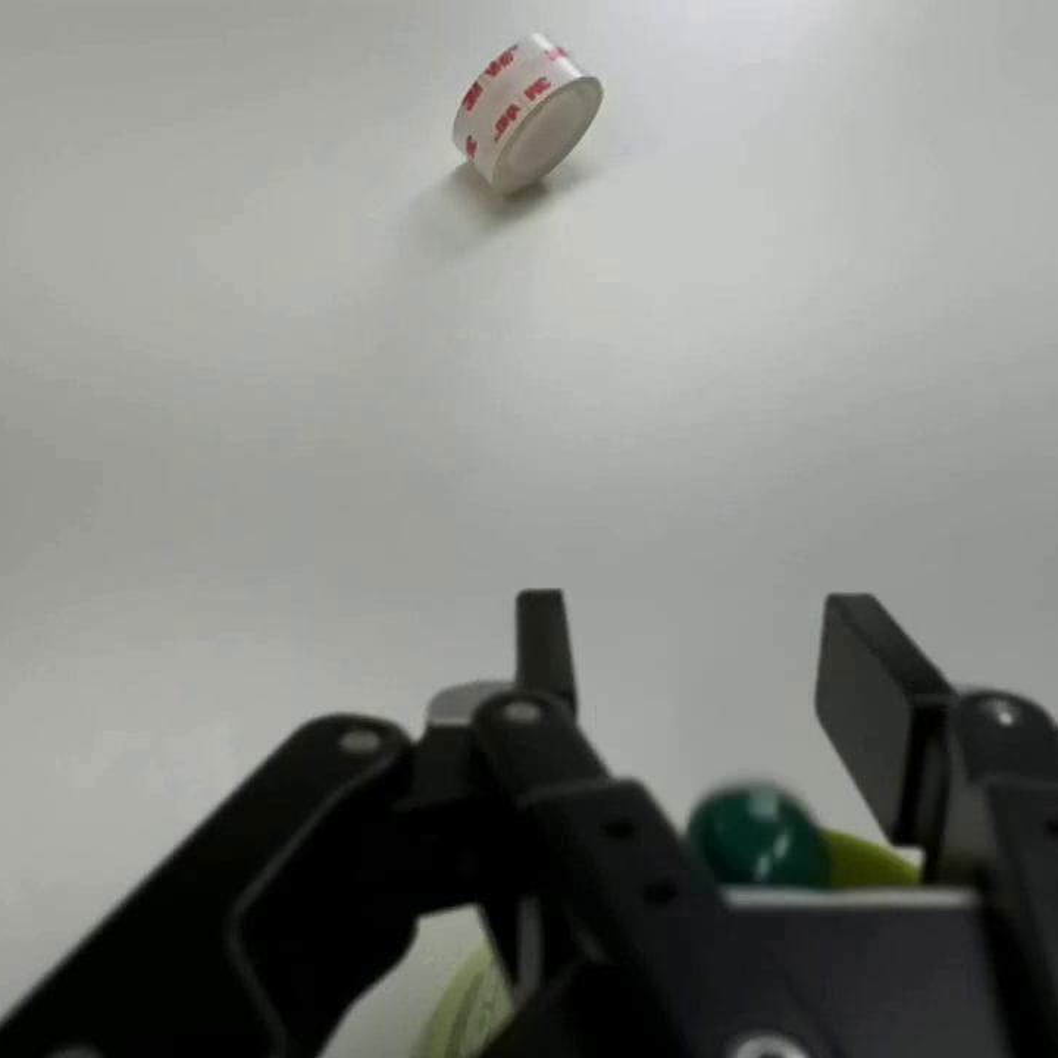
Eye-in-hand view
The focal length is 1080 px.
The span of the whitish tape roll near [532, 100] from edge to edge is 4 centimetres.
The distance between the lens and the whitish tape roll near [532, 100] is 29 centimetres.
